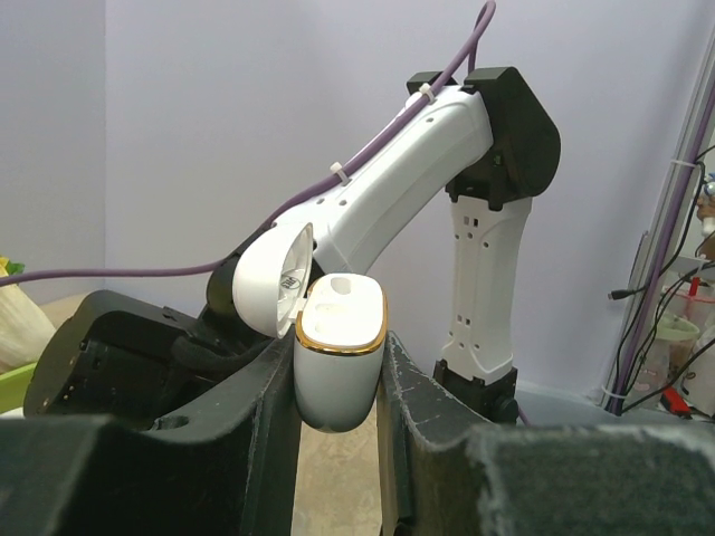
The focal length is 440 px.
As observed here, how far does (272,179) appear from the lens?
2.674 ft

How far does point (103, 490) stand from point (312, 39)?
32.60 inches

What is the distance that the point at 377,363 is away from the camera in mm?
105

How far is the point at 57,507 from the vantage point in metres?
0.03

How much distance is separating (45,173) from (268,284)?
2.857 feet

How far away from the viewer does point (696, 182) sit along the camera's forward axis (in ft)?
2.10

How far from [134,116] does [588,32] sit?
0.82 metres

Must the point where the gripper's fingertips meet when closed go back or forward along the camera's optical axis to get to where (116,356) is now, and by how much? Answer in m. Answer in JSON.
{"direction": "forward", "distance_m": 0.068}

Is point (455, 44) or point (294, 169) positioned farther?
point (294, 169)

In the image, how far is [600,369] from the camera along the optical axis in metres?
0.75

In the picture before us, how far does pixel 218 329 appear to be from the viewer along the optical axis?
10.47 inches

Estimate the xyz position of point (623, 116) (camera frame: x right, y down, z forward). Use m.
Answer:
(0.399, -0.238, 0.663)

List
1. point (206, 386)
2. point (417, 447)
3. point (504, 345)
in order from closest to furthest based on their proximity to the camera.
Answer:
1. point (417, 447)
2. point (206, 386)
3. point (504, 345)

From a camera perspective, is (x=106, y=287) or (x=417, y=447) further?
(x=106, y=287)

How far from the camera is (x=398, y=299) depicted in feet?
2.66

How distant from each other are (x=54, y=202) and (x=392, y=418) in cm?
92.9

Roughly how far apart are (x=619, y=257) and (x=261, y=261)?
743mm

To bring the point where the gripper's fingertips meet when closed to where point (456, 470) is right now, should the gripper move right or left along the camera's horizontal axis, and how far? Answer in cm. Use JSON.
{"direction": "right", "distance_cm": 1.7}

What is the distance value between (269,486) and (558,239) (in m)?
0.73

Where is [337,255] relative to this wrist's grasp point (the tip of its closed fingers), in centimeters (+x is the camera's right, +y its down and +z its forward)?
(-0.9, -3.5, 12.9)

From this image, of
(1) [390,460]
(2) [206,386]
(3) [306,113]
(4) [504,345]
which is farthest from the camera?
(3) [306,113]

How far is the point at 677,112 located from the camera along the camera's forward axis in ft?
2.12

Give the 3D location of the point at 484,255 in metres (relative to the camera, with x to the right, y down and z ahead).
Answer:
(0.112, -0.015, 0.407)

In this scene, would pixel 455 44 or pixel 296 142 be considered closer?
pixel 455 44

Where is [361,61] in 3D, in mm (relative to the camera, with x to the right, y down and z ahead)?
(-6, -356, 735)

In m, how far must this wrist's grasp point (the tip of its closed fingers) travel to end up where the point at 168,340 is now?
0.13

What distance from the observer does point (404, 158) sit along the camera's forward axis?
0.30 meters
